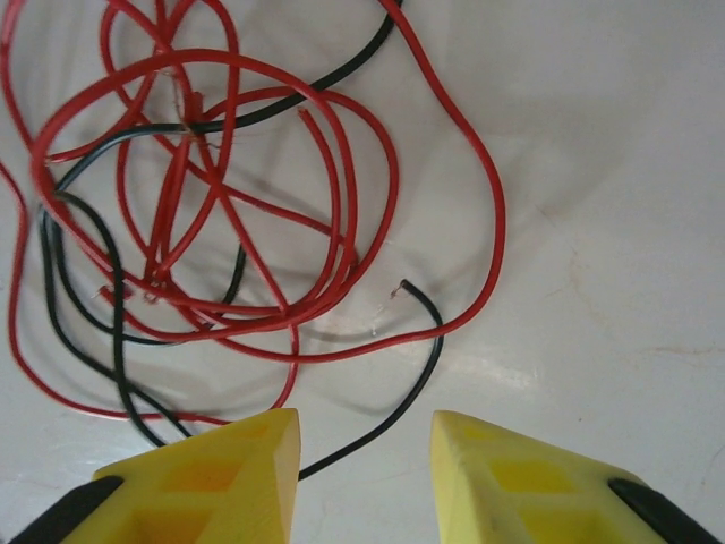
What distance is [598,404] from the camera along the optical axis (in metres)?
0.162

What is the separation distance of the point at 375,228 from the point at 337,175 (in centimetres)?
2.2

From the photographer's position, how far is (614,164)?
13.6 cm

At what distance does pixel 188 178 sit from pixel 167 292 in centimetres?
4.3

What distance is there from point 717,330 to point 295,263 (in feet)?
0.477

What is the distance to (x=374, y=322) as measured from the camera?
0.548ft

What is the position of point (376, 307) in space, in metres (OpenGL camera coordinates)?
(0.006, -0.013, -0.165)

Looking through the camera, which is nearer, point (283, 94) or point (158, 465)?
point (158, 465)

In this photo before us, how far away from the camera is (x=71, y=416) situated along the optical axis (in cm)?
21.2

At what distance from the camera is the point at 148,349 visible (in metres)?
0.190

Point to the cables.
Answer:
(182, 170)

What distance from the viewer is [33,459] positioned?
227mm

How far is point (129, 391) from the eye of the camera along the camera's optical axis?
19.6cm

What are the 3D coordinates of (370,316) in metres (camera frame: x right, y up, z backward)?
(0.004, -0.017, -0.166)

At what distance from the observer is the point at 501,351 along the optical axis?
0.531 feet

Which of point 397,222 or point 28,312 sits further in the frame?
point 28,312

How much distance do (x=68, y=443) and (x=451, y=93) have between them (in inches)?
9.30
